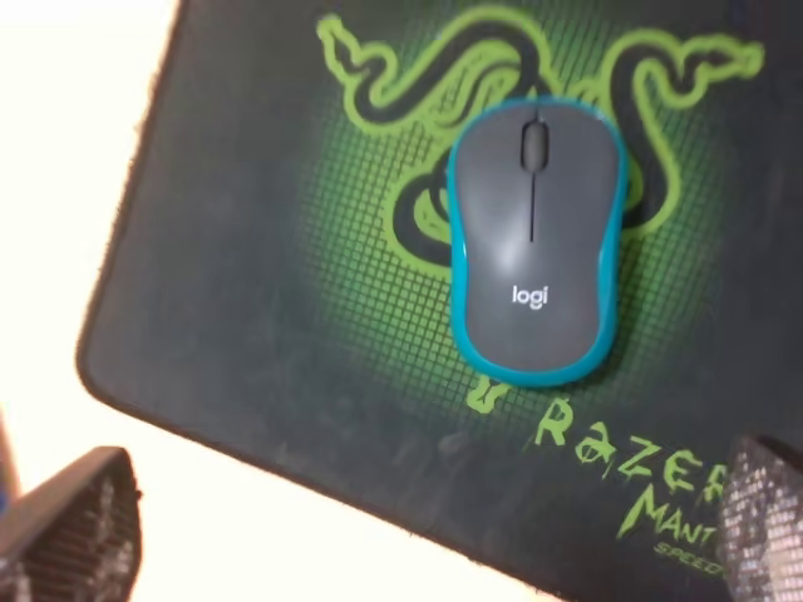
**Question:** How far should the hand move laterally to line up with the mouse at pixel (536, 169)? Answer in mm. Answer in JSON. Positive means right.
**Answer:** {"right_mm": 41}

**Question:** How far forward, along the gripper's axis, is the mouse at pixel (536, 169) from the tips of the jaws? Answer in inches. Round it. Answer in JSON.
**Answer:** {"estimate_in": 6}

